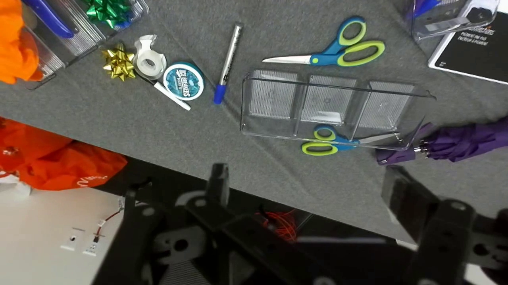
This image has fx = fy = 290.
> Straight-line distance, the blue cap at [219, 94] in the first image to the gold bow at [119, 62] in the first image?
19.7 centimetres
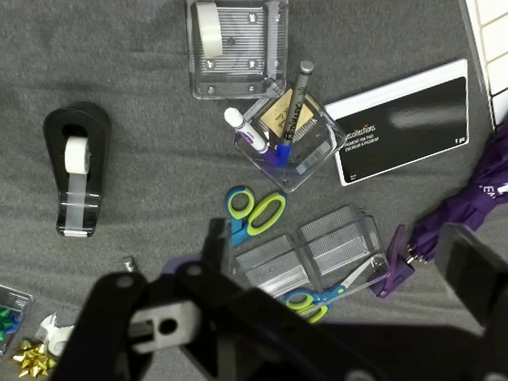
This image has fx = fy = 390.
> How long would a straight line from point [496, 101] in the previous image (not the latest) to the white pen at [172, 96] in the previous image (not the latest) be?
62.6 centimetres
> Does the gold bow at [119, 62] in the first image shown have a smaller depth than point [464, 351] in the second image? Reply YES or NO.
NO
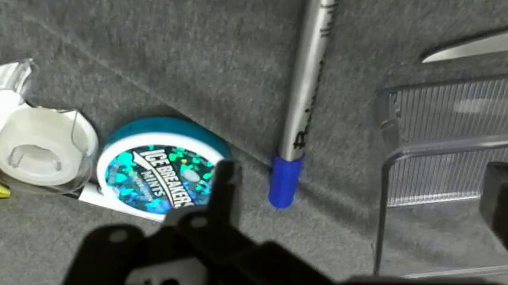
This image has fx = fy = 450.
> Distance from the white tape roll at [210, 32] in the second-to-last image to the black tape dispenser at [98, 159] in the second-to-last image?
19.9 centimetres
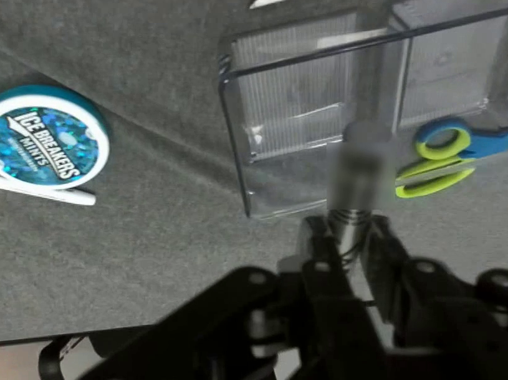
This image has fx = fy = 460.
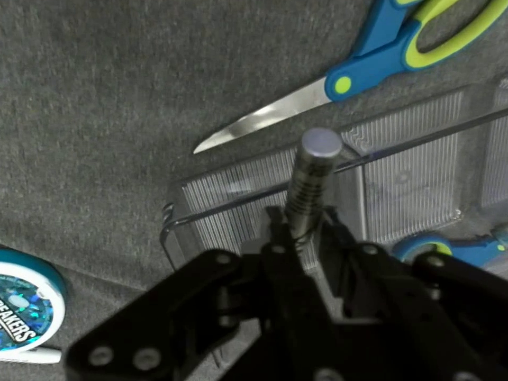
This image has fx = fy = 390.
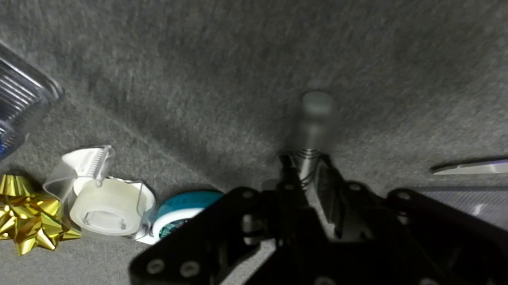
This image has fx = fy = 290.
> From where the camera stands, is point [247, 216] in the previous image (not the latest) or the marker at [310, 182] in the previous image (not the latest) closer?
the marker at [310, 182] in the previous image (not the latest)
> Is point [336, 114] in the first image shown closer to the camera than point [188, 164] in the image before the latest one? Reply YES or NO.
NO
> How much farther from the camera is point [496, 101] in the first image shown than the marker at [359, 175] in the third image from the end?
39.7 centimetres
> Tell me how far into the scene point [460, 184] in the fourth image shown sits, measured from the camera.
45.1 centimetres
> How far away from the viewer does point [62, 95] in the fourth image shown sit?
28.5 centimetres
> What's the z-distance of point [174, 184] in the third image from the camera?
27.7 centimetres
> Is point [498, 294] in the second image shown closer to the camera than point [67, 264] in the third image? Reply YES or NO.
YES
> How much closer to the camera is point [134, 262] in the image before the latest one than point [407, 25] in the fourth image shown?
4.1 centimetres
